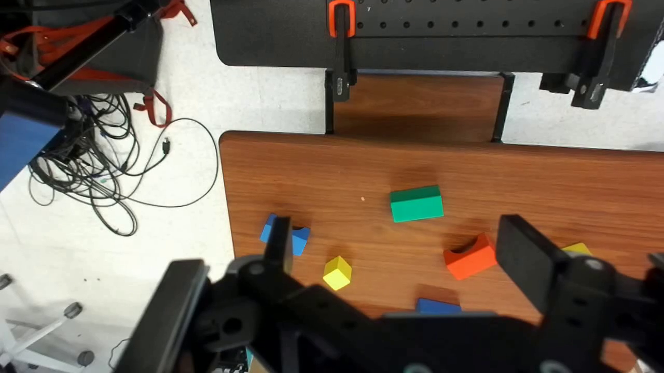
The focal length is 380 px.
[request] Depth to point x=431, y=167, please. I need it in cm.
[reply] approx. 46.8 cm
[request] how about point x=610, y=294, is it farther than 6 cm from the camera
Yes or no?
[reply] yes
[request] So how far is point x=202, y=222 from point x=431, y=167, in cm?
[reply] approx. 125.3 cm
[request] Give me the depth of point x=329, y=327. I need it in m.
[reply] approx. 0.083 m
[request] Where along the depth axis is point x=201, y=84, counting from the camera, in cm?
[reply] approx. 125.0 cm
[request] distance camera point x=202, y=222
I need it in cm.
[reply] approx. 152.8 cm
